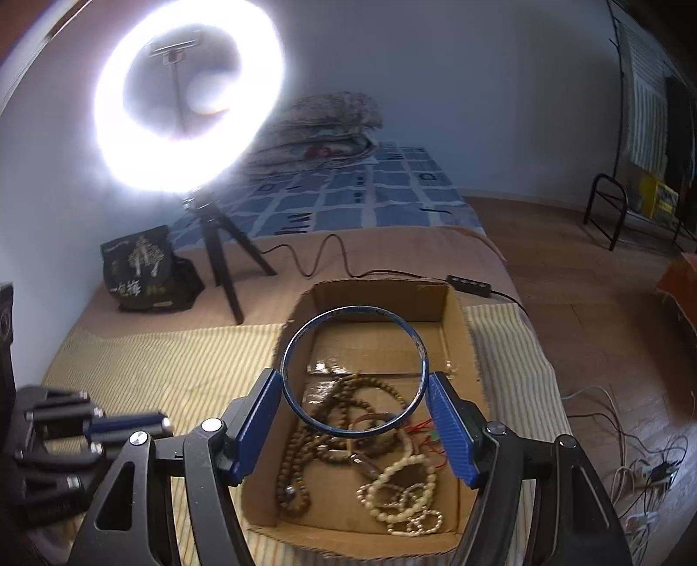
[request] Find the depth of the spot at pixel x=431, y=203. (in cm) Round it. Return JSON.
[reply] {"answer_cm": 65}
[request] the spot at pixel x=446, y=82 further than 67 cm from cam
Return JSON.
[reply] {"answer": true}
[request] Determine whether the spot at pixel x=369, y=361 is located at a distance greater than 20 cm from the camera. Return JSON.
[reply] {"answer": true}
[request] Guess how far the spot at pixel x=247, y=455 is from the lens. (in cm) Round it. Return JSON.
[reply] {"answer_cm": 7}
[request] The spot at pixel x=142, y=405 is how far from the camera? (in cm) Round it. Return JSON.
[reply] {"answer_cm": 26}
